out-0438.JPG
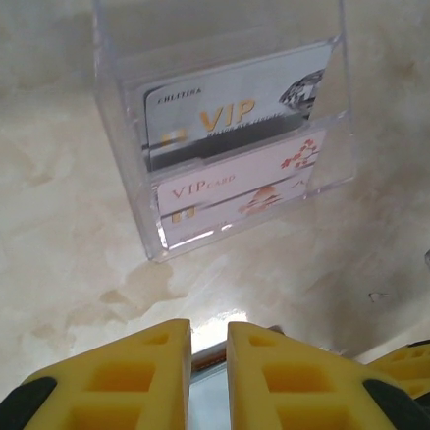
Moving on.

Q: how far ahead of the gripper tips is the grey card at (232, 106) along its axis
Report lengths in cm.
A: 9.7 cm
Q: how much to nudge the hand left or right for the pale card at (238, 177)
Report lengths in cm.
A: 1.3 cm to the right
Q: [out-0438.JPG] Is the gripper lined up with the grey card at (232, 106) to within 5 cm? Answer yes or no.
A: yes
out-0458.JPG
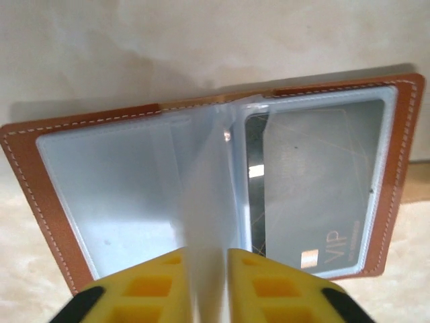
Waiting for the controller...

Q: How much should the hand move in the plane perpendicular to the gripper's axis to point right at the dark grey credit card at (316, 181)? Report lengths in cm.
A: 4.2 cm to the right, 1.8 cm up
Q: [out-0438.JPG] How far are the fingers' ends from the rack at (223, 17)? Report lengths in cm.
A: 17.4 cm
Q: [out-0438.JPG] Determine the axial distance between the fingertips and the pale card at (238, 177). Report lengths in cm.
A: 9.6 cm
